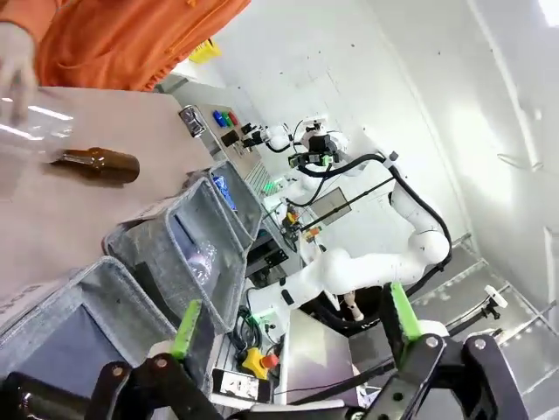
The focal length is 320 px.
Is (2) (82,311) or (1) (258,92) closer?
(2) (82,311)

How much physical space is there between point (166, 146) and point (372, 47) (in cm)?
275.8

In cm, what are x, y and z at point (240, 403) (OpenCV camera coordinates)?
(-9.0, 43.3, 63.5)

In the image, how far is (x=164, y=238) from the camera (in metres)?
0.414

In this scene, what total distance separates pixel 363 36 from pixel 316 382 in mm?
3039

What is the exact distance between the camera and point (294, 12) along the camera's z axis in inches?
108.42

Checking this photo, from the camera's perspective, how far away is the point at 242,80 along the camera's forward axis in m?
3.017

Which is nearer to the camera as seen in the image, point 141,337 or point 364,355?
point 141,337

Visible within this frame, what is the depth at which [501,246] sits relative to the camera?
2566 millimetres

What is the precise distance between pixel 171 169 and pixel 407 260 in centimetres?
74.2

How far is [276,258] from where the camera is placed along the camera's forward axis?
7.078ft

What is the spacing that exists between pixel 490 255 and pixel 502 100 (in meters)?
1.871

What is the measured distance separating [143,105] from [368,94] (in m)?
2.643

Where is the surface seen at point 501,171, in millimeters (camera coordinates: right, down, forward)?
(1793, -346, 2107)

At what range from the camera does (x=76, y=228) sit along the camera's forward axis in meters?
0.395

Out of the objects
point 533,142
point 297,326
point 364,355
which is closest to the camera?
point 297,326

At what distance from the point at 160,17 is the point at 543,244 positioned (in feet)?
9.026

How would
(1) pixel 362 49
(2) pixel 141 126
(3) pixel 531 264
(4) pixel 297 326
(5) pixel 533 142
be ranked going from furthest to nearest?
(1) pixel 362 49 → (3) pixel 531 264 → (5) pixel 533 142 → (4) pixel 297 326 → (2) pixel 141 126

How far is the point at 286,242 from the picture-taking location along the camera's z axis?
2082 mm

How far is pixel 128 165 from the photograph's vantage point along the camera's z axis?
0.522 meters

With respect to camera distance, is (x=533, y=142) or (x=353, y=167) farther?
(x=533, y=142)

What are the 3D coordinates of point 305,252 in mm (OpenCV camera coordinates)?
(177, 261, 2191)

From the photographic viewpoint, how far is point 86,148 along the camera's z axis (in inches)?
19.47
